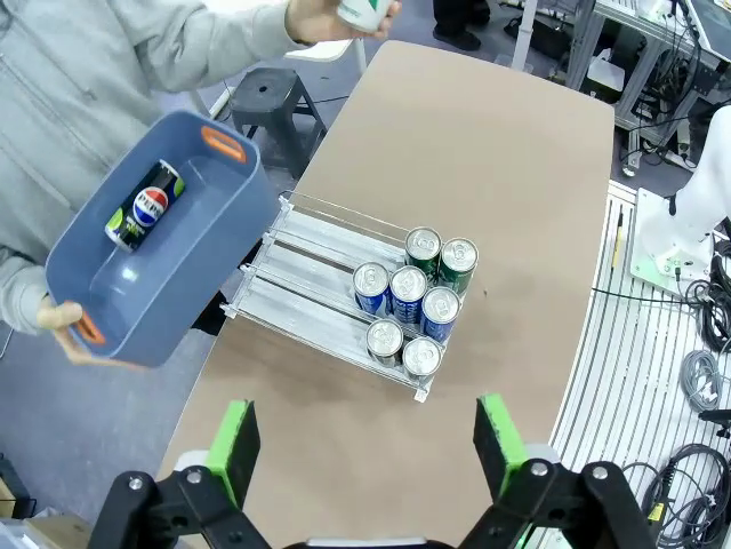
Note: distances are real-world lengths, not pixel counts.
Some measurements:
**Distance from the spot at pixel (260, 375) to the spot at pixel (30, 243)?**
I get 443mm.

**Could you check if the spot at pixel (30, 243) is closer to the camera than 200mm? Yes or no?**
no

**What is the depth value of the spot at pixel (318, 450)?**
624mm.

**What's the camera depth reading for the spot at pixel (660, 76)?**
Its depth is about 1625mm.

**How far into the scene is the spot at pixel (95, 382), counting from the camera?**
Depth: 1598mm.

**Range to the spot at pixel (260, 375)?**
674mm, roughly.

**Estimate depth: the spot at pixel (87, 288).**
544mm from the camera.

